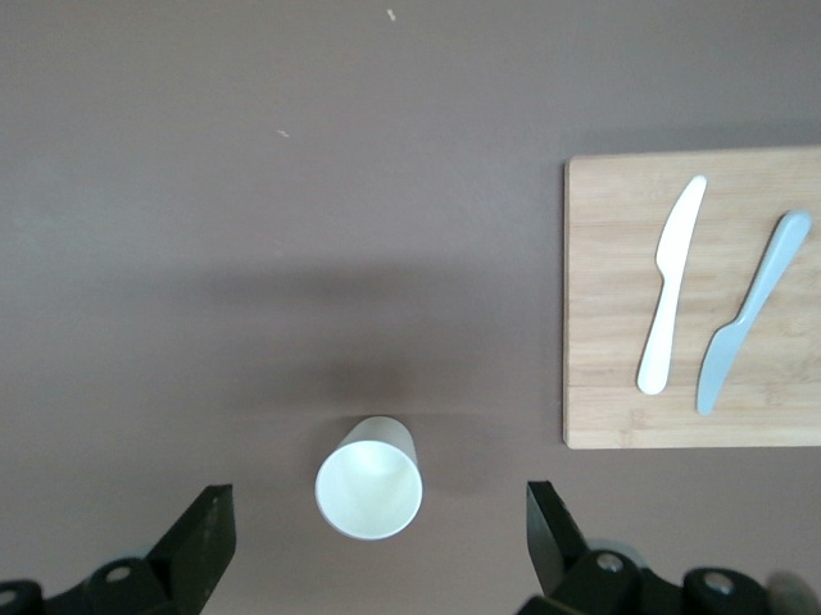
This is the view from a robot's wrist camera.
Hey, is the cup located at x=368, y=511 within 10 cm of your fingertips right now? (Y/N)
N
